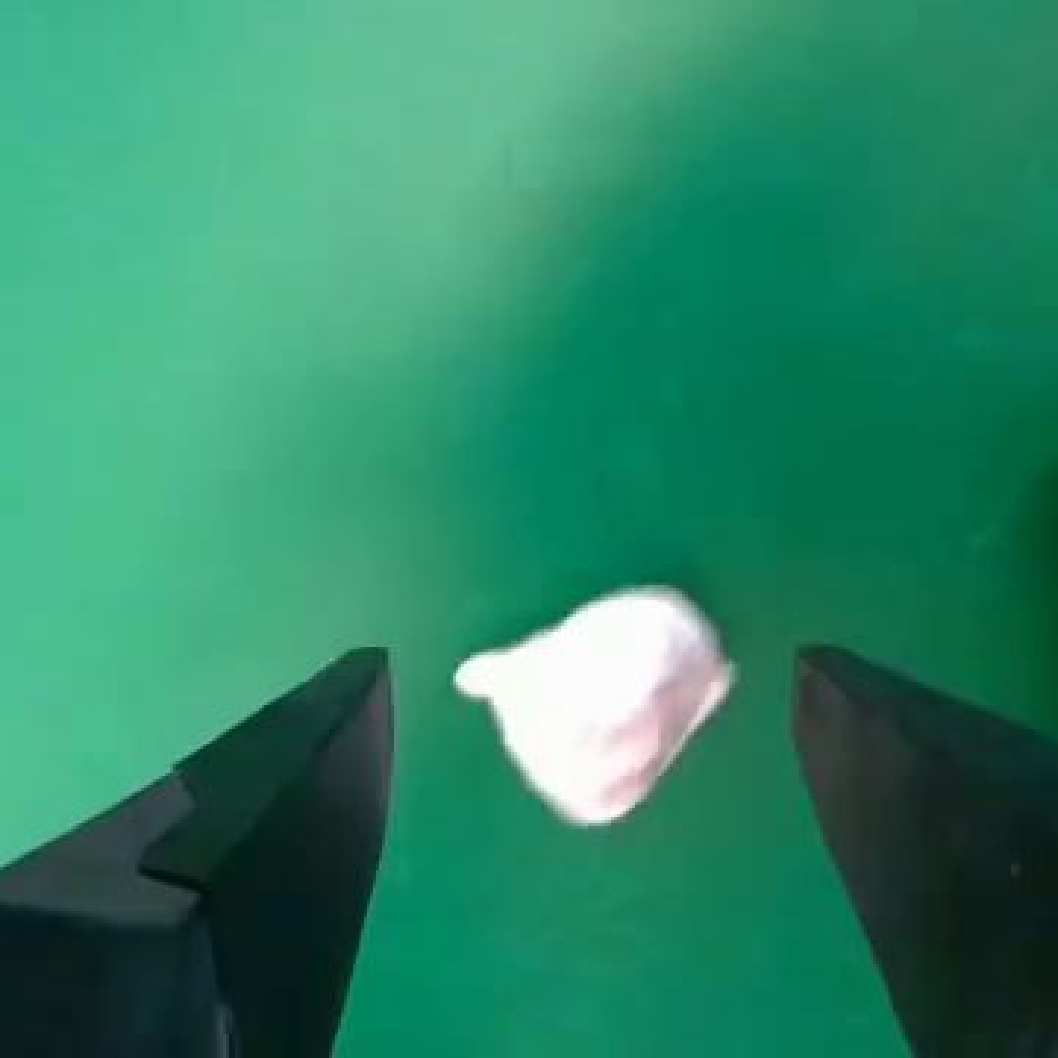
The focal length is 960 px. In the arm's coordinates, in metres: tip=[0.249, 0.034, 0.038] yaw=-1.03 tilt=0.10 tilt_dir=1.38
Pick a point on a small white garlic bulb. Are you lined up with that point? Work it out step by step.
Small white garlic bulb: at (601, 700)
Going straight down, the gripper lands at: (587, 612)
Gap right in the picture ≈ 0.002 m
Gap up in the picture ≈ -0.009 m
Picture right, in the arm's axes = (cos(yaw), sin(yaw)) = (cos(-1.03), sin(-1.03)) = (0.515, -0.857)
Picture up, in the arm's axes = (-sin(yaw), cos(yaw)) = (0.857, 0.515)
Move = gap right × picture right + gap up × picture up = 0.002 × (0.515, -0.857) + (-0.009) × (0.857, 0.515) = (-0.007, -0.006) m
Target = tip + move = (0.249, 0.034) + (-0.007, -0.006) = (0.242, 0.028) m
Length of the move = √((-0.007)² + (-0.006)²) = 0.009 m
Lined up (within 0.02 m)? 0.009 < 0.02, so yes
